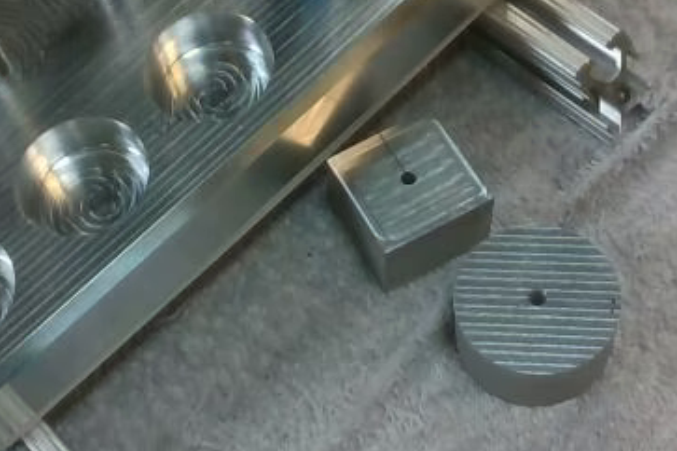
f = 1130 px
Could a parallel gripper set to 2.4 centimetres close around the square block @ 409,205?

No

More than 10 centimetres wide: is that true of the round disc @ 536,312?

No

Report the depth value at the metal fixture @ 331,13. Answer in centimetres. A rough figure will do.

~35 centimetres

